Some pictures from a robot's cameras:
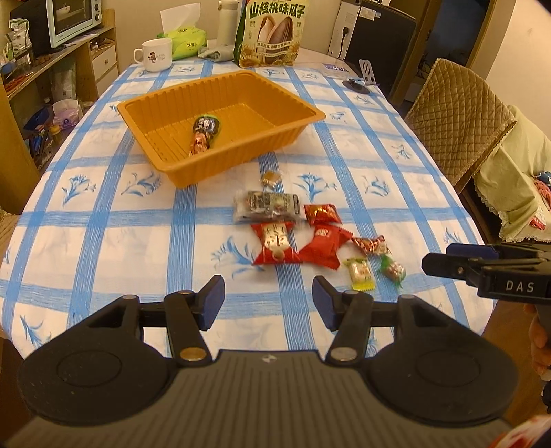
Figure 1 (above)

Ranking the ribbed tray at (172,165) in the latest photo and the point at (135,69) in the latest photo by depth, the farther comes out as the point at (135,69) in the latest photo.
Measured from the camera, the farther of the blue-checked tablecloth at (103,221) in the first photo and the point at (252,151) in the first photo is the point at (252,151) in the first photo.
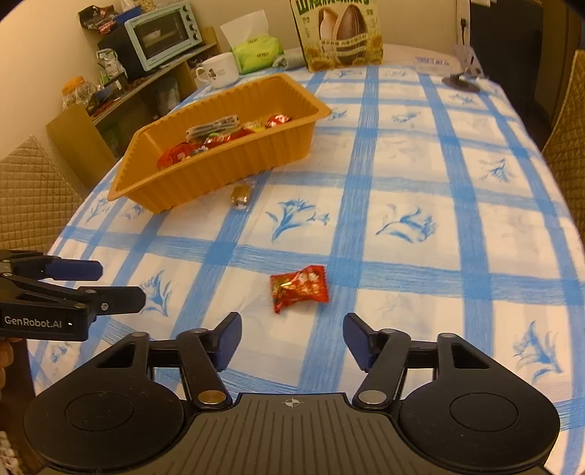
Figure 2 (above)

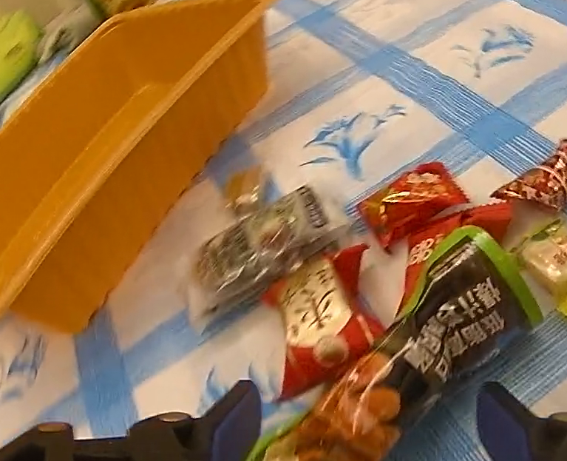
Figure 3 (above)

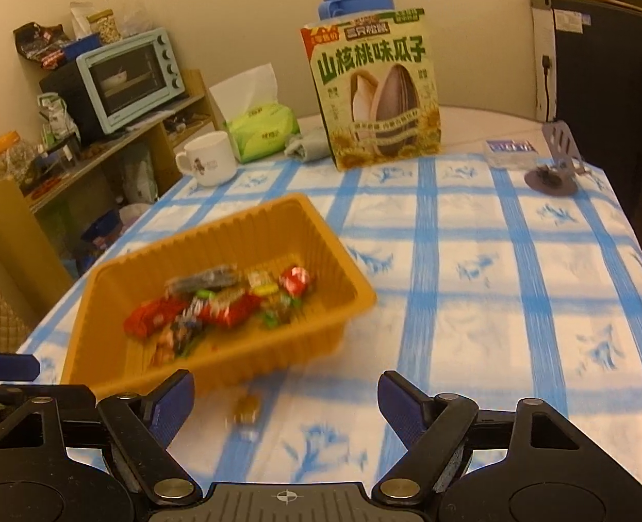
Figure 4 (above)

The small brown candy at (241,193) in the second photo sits 0.29 m from the camera.
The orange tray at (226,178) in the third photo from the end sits 0.31 m from the camera.
